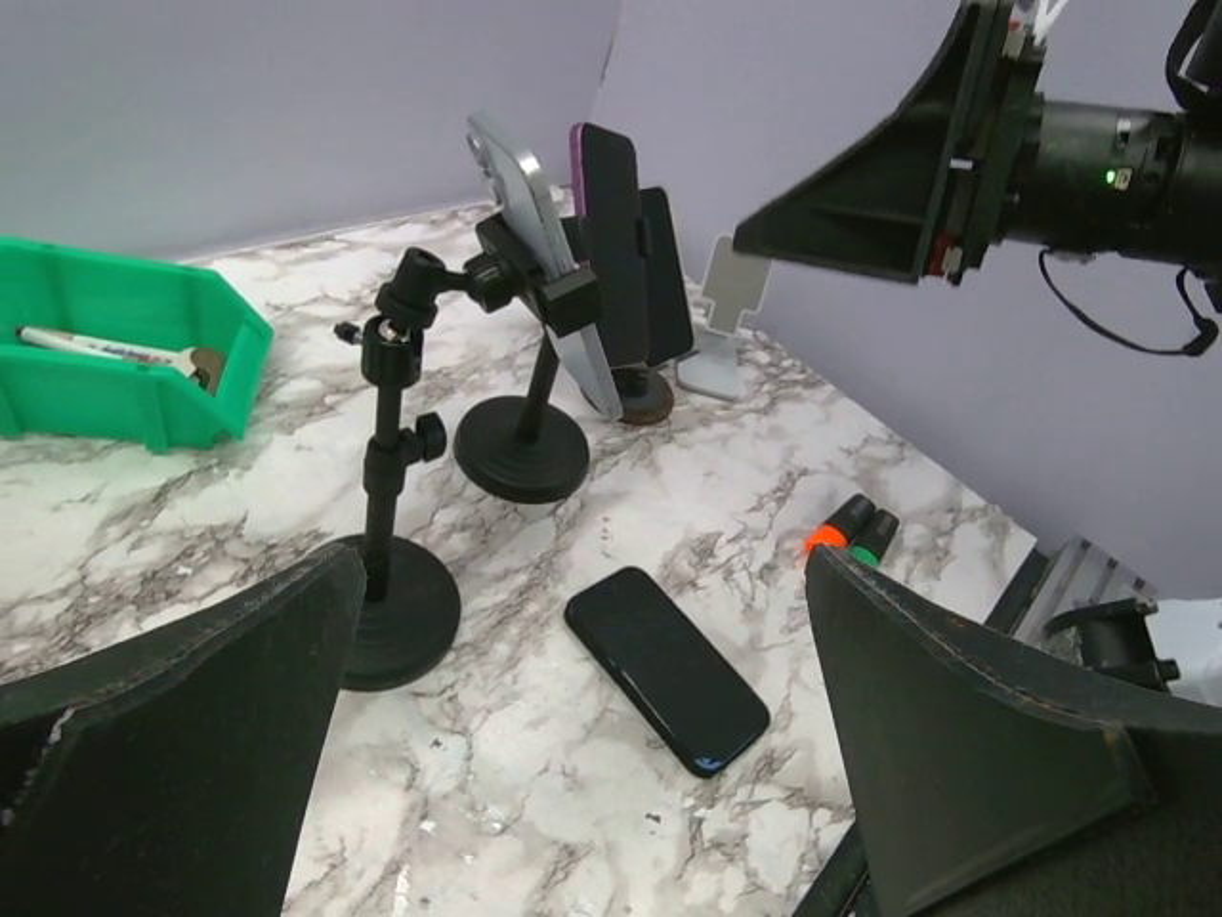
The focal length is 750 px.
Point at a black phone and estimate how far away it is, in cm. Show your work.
Location: (655, 654)
Edges: (597, 583), (739, 753)
Size in the image = √((739 − 597)² + (753 − 583)²) = 222 px
Physical size ≈ 14.9 cm
Depth = focal length × physical size ÷ size in the image = 750 × 14.9 ÷ 222 = 50.3 cm
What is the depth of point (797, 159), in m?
0.803
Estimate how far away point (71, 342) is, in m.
0.545
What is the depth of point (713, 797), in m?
0.467
